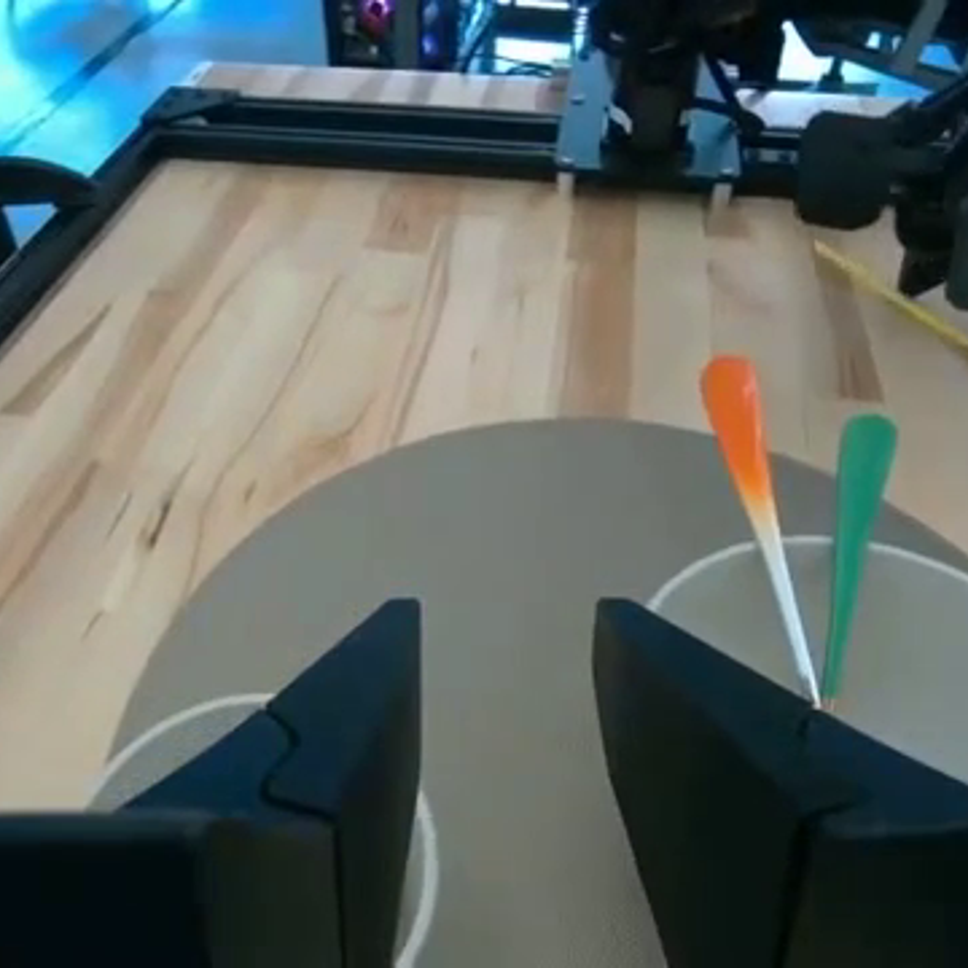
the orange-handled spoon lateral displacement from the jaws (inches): 4 to the right
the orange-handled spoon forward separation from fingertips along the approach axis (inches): 8
